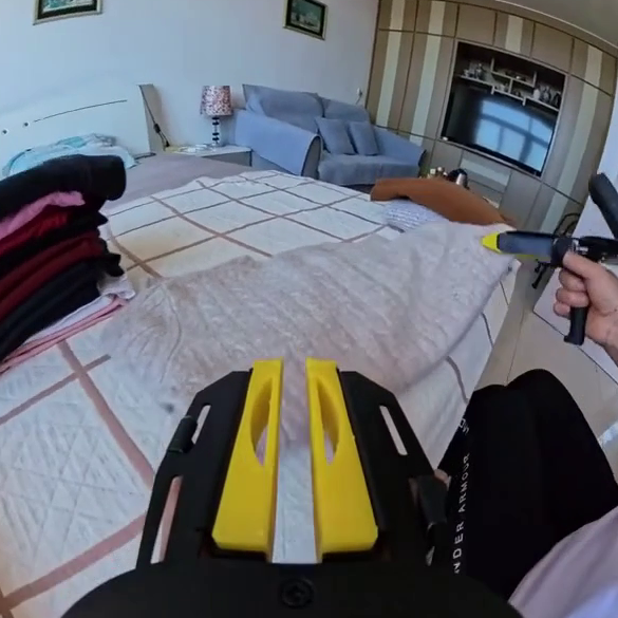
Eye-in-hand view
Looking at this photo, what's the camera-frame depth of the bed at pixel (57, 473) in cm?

17.4

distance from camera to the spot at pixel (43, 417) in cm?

21.5

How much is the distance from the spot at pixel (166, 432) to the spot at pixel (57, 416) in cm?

13.1

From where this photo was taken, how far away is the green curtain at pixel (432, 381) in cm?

Not found.

